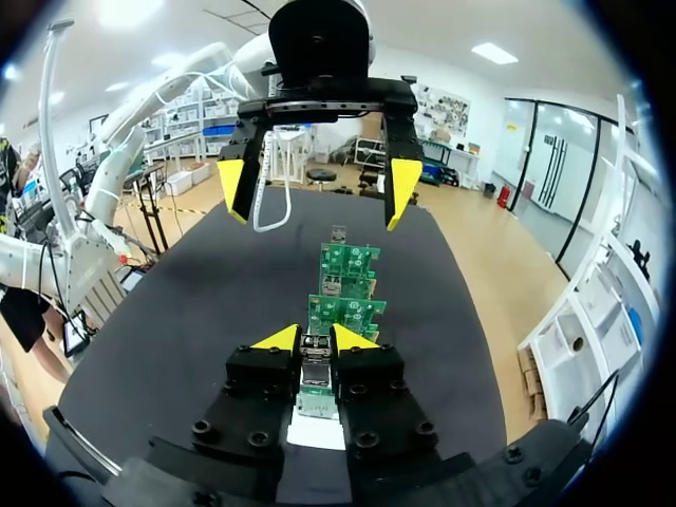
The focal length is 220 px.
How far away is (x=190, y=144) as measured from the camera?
3.987 meters

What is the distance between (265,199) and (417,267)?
487mm

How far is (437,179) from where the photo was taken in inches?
142.59

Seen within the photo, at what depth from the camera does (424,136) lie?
3650mm

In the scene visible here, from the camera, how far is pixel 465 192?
11.396 ft

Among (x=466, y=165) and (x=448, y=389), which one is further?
(x=466, y=165)

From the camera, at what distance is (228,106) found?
351.5cm

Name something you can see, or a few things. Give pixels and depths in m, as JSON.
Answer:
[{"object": "module", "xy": [317, 374], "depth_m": 0.119}]

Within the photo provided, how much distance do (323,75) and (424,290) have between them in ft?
1.301

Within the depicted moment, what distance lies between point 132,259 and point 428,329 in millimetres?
2140

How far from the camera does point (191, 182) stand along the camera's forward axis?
2757mm

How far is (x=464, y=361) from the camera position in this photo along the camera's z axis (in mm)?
268

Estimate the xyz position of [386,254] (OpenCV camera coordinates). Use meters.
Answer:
(0.141, 0.017, 0.492)

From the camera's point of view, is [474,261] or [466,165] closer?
[474,261]

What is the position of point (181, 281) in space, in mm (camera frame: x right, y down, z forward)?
(-275, 68, 365)

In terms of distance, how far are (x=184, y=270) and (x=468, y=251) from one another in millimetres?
2324

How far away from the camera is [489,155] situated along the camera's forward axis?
3.541 m

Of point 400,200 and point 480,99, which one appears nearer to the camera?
point 400,200
